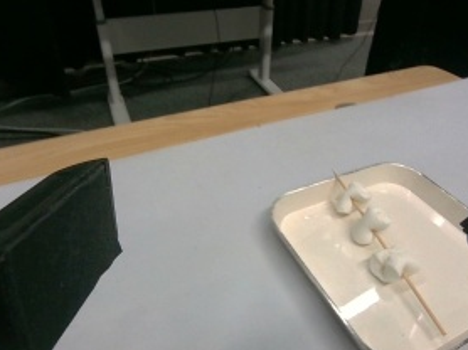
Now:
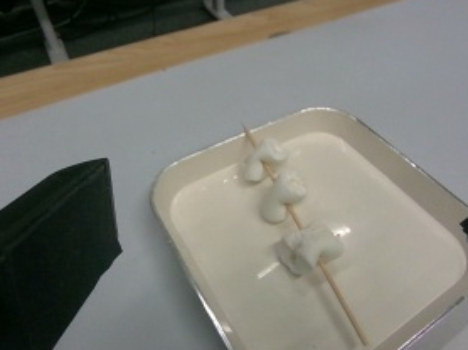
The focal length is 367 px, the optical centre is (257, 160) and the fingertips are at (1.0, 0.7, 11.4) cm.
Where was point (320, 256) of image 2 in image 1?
[404, 270]
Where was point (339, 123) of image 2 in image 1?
[407, 177]
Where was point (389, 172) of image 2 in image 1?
[450, 217]
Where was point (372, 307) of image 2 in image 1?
[446, 310]
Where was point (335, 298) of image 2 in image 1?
[417, 301]
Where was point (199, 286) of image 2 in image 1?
[319, 281]
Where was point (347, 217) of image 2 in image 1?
[419, 246]
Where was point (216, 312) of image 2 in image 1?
[329, 302]
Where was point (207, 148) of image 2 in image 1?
[308, 186]
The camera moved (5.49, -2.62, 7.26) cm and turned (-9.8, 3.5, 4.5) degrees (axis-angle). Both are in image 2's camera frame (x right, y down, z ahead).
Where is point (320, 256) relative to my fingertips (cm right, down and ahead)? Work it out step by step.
In image 1: (404, 270)
Lens distortion: small
Without the rotation = (404, 270) rotated by (9.8, -3.5, -4.5) degrees = (380, 192)
Parallax in y = 192 - 256 = -64 px
Pixels from centre = 192 - 160 = 32 px
Depth = (focal length * move down - pixels from centre * move ahead) / parallax = (367 * (-2.62) - 32 * 7.26) / (-64) = (-961.54 - 232.32) / (-64) = -1193.86 / (-64) = 18.7 cm
Right of the camera = (x - centre x) * depth / focal length = (320 - 257) * 18.7 / 367 = 3.2 cm
Down from the camera = (y - centre y) * depth / focal length = (256 - 160) * 18.7 / 367 = 4.9 cm
From the fingertips = (right, down, depth) - fingertips = (3.2, 4.9, 18.7) - (1.0, 0.7, 11.4) = (2.2, 4.2, 7.3) cm
Between the fingers? no
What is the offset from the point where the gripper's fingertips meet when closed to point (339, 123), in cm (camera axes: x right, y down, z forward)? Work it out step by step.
In image 1: (407, 177)
Lens distortion: small
Without the rotation = (407, 177) rotated by (9.8, -3.5, -4.5) degrees = (381, 103)
Parallax in x = 381 - 339 = 42 px
Pixels from centre = 381 - 257 = 124 px
Depth = (focal length * move right - pixels from centre * move ahead) / parallax = (367 * 5.49 - 124 * 7.26) / 42 = (2014.83 - 900.24) / 42 = 1114.59 / 42 = 26.5 cm
Right of the camera = (x - centre x) * depth / focal length = (339 - 257) * 26.5 / 367 = 5.9 cm
Down from the camera = (y - centre y) * depth / focal length = (123 - 160) * 26.5 / 367 = -2.7 cm
From the fingertips = (right, down, depth) - fingertips = (5.9, -2.7, 26.5) - (1.0, 0.7, 11.4) = (4.9, -3.4, 15.1) cm
Between the fingers? no
